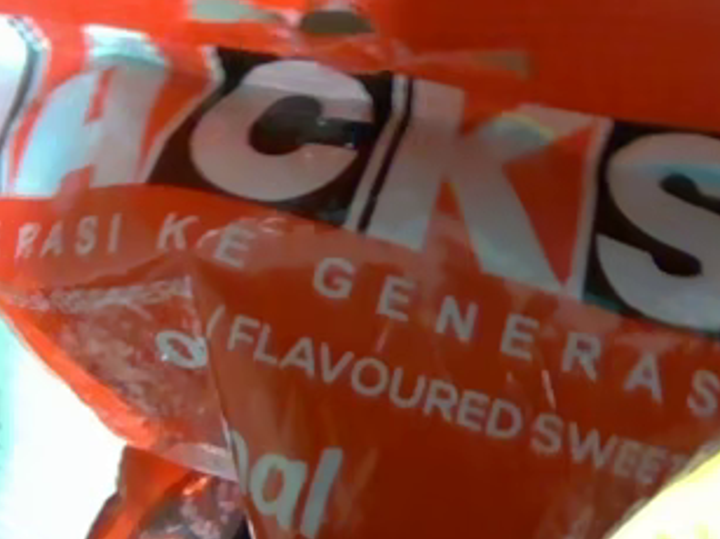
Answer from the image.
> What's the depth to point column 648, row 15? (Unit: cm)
19.3 cm or so.
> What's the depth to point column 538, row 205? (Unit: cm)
19.9 cm or so.
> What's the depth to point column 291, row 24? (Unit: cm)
18.1 cm or so.
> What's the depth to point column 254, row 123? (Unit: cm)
18.7 cm or so.
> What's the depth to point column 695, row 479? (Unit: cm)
21.8 cm or so.
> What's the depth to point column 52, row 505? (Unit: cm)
22.6 cm or so.
